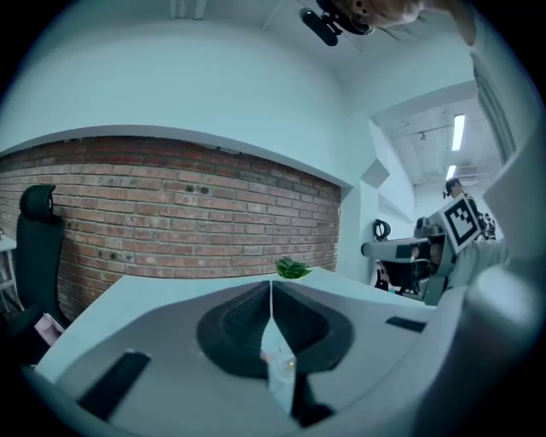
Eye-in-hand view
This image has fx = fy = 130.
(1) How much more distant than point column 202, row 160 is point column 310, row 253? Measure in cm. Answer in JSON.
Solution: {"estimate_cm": 32.2}
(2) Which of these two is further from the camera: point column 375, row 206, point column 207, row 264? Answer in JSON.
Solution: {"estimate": "point column 375, row 206"}
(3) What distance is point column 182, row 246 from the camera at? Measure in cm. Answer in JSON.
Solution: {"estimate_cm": 52.0}
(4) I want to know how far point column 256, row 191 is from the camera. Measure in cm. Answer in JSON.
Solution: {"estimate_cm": 70.1}
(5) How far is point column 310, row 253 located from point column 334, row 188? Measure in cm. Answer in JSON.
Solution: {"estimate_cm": 59.4}
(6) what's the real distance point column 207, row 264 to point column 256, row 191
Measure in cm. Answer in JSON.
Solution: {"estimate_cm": 45.6}
